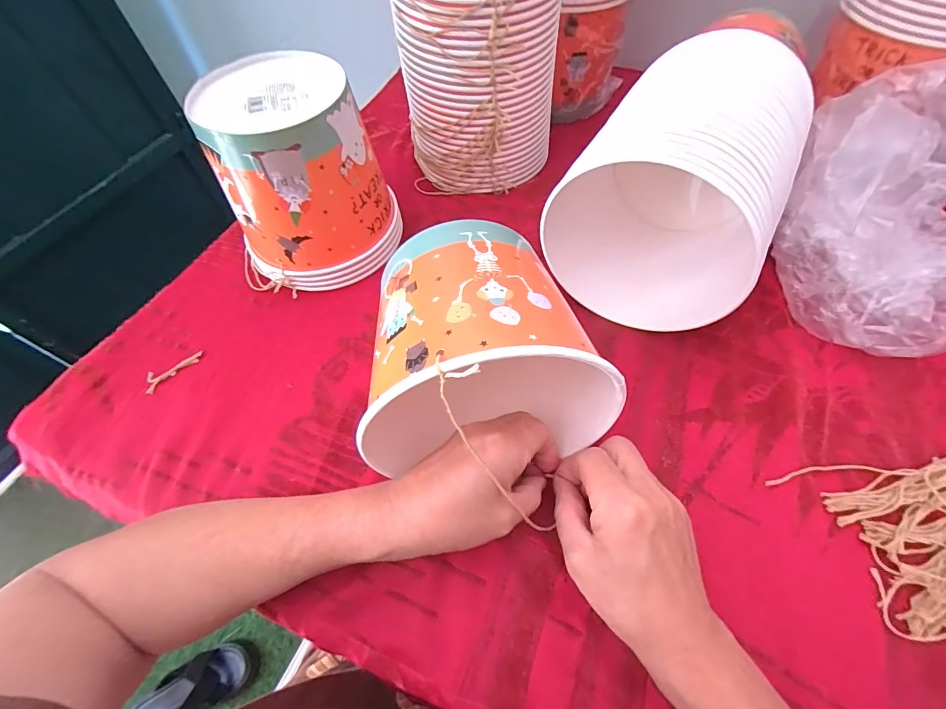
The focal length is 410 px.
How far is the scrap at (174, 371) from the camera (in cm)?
38.4
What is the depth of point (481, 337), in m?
0.22
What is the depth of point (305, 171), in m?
0.33
